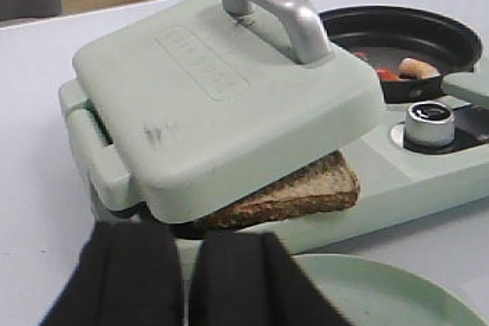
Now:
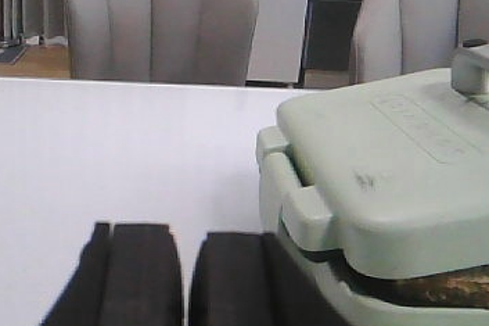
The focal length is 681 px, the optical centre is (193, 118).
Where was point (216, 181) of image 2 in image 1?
[35, 135]
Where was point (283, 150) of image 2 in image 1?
[83, 106]
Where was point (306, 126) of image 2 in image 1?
[100, 79]
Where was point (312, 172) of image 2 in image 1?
[110, 129]
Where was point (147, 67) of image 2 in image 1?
out of view
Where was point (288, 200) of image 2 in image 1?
[92, 166]
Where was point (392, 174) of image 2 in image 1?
[176, 121]
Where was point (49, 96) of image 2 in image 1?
out of view
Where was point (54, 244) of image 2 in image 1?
out of view
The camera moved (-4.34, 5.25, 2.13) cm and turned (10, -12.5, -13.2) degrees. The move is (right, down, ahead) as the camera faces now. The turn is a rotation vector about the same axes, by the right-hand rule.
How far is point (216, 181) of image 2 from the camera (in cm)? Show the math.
Same point in image 1: (35, 135)
Lens distortion: small
With the camera's turn undone = (35, 135) rotated by (-10, 12.5, 13.2) degrees = (171, 233)
Parallax in y = 233 - 181 = 52 px
Pixels from centre = 233 - 118 = 115 px
Depth = (focal length * move down - pixels from centre * move ahead) / parallax = (681 * 5.25 - 115 * 2.13) / 52 = (3575.25 - 244.95) / 52 = 3330.3 / 52 = 64.0 cm
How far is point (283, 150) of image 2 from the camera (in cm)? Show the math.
Same point in image 1: (83, 106)
Lens distortion: small
With the camera's turn undone = (83, 106) rotated by (-10, 12.5, 13.2) degrees = (223, 217)
Parallax in y = 217 - 150 = 67 px
Pixels from centre = 217 - 118 = 99 px
Depth = (focal length * move down - pixels from centre * move ahead) / parallax = (681 * 5.25 - 99 * 2.13) / 67 = (3575.25 - 210.87) / 67 = 3364.38 / 67 = 50.2 cm
